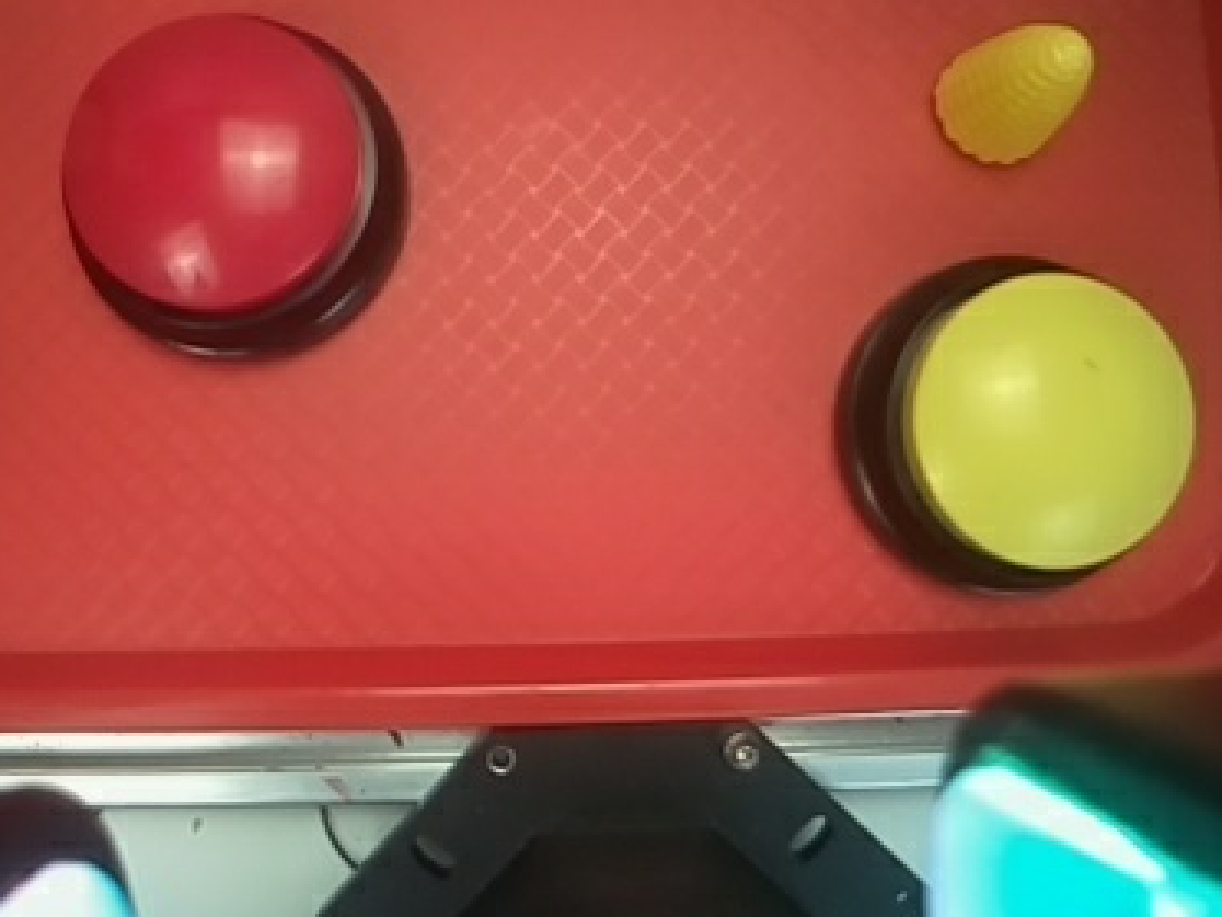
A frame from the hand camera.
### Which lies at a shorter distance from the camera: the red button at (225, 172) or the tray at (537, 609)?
the red button

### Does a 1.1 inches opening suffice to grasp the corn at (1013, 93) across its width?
nope

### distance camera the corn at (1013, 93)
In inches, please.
about 10.1 inches

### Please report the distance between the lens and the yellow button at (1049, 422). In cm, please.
about 24.5 centimetres

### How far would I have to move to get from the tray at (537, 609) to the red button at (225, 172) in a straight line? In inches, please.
about 5.1 inches

